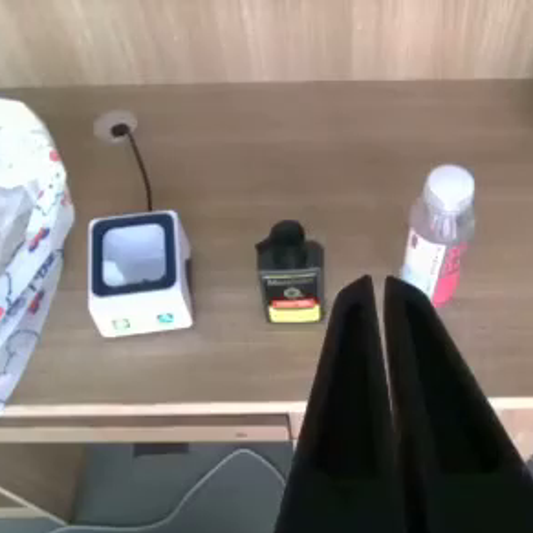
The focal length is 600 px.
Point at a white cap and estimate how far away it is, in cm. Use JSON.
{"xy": [447, 191], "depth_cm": 46.1}
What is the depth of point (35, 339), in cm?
60.7
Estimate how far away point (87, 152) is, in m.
0.744
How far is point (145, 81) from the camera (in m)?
0.814
